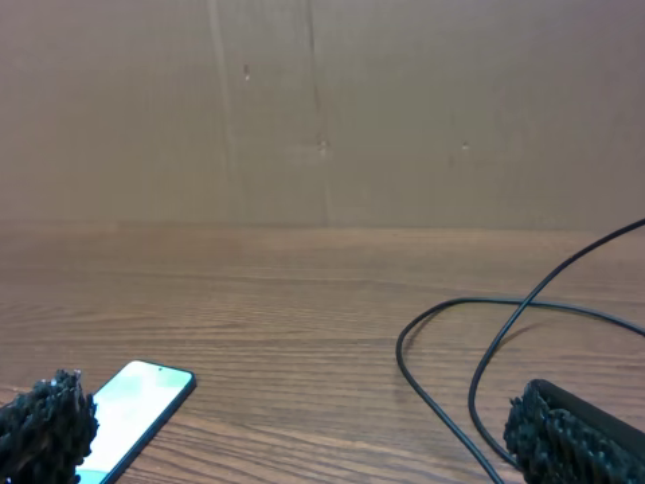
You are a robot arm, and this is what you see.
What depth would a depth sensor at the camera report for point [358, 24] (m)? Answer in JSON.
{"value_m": 0.540}
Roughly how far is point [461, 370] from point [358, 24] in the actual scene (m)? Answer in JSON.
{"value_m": 0.422}
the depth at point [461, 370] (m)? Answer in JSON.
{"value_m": 0.362}
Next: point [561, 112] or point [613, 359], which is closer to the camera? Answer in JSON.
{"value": "point [613, 359]"}
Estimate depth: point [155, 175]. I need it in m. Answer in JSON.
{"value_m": 0.702}
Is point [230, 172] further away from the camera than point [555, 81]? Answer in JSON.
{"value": true}
